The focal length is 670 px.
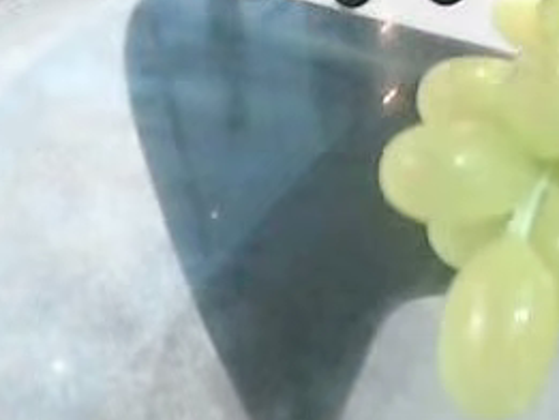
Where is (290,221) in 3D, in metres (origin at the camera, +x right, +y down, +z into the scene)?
(0.003, 0.003, 0.187)

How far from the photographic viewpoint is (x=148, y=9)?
26.8cm

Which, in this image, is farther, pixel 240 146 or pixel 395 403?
pixel 240 146

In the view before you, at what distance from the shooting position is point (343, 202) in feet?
0.618

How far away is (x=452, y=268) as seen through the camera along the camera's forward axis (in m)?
0.163

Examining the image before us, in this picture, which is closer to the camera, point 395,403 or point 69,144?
point 395,403

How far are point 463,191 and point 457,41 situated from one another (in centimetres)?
9.5

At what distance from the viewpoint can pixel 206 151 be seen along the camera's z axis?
210 mm

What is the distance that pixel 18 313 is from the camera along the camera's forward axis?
0.186 metres

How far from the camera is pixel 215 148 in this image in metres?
0.210

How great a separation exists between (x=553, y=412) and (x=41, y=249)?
0.465 ft

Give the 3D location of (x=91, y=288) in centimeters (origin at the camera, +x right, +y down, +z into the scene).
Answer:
(-4.9, 2.0, 19.4)

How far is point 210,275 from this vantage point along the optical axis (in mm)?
174

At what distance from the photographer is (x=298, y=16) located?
0.252 m

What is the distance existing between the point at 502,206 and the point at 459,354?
3.6 centimetres

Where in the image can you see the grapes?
(542,183)

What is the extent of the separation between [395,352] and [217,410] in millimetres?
41

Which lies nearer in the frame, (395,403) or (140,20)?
(395,403)
